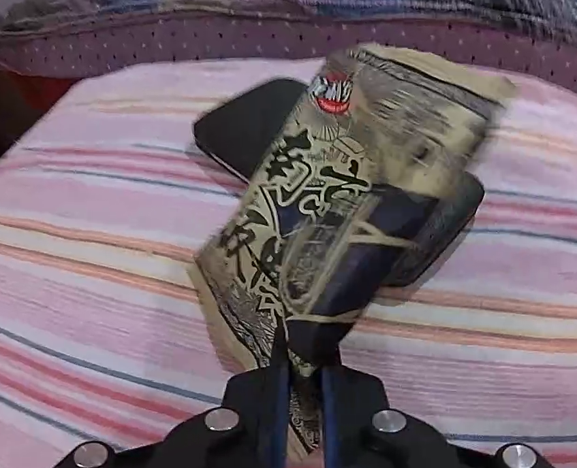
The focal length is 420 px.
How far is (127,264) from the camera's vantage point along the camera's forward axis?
17.8cm

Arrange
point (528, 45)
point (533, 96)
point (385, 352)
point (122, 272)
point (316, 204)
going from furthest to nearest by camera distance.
1. point (528, 45)
2. point (533, 96)
3. point (122, 272)
4. point (385, 352)
5. point (316, 204)

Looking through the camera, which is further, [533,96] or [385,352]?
[533,96]

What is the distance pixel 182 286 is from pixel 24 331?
75 mm

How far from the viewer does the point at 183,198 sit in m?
0.206

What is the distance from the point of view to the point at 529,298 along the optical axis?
0.161 metres

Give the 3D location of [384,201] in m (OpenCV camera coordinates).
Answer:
(0.023, -0.008, 0.100)

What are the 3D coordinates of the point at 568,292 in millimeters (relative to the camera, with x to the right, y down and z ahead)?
(128, 27, 161)

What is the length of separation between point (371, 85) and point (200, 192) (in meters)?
0.119

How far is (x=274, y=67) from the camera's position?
0.298m

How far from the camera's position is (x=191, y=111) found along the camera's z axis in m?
0.265

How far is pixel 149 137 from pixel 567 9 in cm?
77.4

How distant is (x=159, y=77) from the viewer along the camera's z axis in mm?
309

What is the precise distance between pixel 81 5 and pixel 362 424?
3.194ft

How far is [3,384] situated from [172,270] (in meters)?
0.090

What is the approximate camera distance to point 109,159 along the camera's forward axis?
0.769 feet

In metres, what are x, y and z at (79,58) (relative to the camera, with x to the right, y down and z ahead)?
(-0.451, -0.376, 0.768)

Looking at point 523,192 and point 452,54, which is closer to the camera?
point 523,192

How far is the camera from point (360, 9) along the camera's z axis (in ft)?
2.000

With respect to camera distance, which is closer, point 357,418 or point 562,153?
point 357,418

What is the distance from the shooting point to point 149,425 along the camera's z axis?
0.128 m

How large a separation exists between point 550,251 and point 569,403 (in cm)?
8.0

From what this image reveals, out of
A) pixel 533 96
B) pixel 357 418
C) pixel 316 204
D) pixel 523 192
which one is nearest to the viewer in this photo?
pixel 357 418
